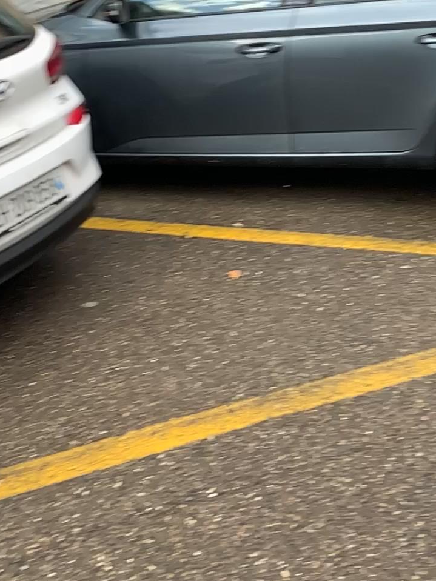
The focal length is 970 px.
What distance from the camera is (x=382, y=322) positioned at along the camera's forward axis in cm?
353

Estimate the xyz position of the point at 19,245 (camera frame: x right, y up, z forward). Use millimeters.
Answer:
(-699, 162, 3410)

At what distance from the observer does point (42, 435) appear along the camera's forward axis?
2.98 m

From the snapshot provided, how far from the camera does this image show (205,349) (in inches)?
135

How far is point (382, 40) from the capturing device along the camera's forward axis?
14.1 ft

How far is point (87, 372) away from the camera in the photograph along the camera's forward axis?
3.34 metres

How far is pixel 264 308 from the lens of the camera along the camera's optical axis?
3698mm

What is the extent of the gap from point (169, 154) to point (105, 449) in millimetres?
2267

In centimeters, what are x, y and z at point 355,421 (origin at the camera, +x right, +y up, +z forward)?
(41, -39, 293)

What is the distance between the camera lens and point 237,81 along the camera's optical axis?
449 centimetres

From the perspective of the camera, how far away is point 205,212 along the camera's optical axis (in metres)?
4.68

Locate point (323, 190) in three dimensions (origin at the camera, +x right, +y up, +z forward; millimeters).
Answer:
(531, 503, 4814)

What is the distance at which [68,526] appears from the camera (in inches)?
101
